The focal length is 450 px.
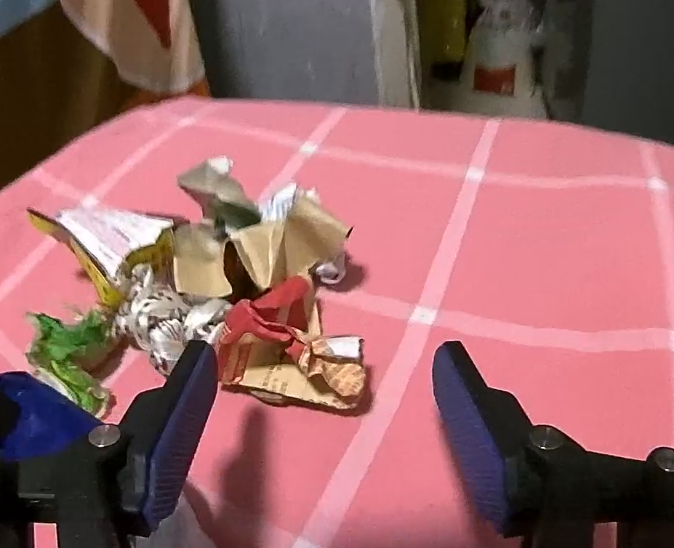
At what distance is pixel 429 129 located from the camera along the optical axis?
28.0 centimetres

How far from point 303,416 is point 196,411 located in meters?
0.056

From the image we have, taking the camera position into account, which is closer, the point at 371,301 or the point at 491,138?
the point at 371,301

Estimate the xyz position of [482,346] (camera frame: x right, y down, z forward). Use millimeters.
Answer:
(55, 28, 161)

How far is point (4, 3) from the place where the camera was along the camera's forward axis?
24.0 cm

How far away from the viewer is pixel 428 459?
131mm

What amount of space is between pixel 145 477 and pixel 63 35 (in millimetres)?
416

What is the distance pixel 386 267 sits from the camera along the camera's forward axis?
20.1cm

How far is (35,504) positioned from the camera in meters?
0.062

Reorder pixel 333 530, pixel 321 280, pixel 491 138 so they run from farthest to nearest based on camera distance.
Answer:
1. pixel 491 138
2. pixel 321 280
3. pixel 333 530

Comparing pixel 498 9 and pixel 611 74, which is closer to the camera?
pixel 611 74

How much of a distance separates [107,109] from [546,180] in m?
0.409

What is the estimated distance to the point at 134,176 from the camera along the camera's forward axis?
10.43 inches

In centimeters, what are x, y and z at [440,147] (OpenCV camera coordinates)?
(6.5, -7.7, 26.4)

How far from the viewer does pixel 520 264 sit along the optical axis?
18.5 centimetres

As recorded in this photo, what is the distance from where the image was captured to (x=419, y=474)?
0.420 ft

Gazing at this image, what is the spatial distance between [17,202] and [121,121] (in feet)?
0.390

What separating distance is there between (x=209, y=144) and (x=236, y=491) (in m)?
0.228

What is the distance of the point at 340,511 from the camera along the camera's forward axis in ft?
0.399

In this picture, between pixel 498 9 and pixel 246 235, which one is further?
pixel 498 9

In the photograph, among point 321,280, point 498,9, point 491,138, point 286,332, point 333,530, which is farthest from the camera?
point 498,9

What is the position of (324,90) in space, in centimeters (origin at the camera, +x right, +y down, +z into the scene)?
(-1.7, -27.6, 63.5)

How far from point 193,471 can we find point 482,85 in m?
1.517
